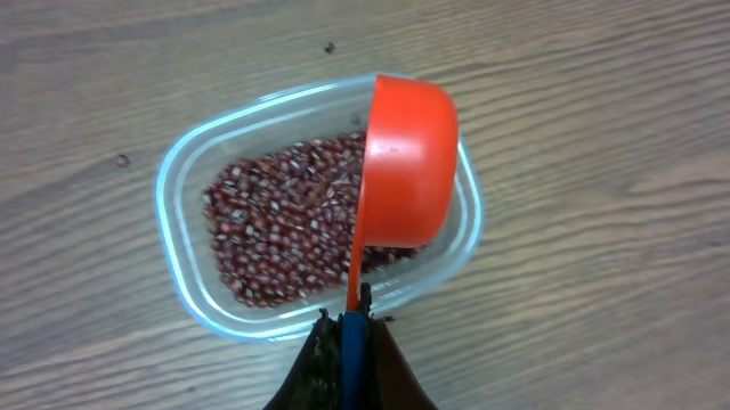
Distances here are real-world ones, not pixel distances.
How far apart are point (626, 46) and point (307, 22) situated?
25.2cm

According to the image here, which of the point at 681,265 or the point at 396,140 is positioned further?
the point at 681,265

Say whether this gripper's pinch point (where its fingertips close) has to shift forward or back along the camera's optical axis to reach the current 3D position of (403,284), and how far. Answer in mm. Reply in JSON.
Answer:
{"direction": "forward", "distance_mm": 92}

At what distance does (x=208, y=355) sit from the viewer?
0.242m

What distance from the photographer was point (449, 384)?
9.84 inches

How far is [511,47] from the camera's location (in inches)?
11.19

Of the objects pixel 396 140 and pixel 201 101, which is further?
pixel 201 101

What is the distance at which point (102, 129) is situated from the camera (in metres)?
0.257

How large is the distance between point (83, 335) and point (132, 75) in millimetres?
180

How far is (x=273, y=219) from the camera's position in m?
0.219

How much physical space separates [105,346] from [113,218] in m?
0.084

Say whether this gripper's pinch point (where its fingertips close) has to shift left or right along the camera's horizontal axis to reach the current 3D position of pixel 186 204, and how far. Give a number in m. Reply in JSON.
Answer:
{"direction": "left", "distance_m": 0.091}

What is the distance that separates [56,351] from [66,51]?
0.677ft

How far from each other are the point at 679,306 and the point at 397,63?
0.896ft

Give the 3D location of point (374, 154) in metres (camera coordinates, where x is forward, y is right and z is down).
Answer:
(0.123, 0.004, -0.016)

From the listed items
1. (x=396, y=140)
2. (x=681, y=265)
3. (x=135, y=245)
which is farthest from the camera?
(x=681, y=265)

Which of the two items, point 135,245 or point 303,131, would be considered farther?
point 135,245

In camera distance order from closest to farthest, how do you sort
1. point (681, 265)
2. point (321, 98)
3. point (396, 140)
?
point (396, 140) < point (321, 98) < point (681, 265)

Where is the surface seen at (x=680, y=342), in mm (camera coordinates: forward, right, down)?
(264, 229, 100)

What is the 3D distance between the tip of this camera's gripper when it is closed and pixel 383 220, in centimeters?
4.6

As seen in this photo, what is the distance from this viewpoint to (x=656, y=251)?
0.272 m

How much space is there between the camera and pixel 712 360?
0.865 ft

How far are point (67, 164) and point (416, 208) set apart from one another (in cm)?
25.5

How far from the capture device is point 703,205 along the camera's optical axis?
0.914 feet

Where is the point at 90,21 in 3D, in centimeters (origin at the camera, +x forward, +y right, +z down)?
(26.6, -19.7, -13.2)

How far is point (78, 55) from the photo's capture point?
0.262 meters

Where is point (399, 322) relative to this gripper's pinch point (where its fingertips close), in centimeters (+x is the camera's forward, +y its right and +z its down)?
(15.8, 2.6, 4.7)
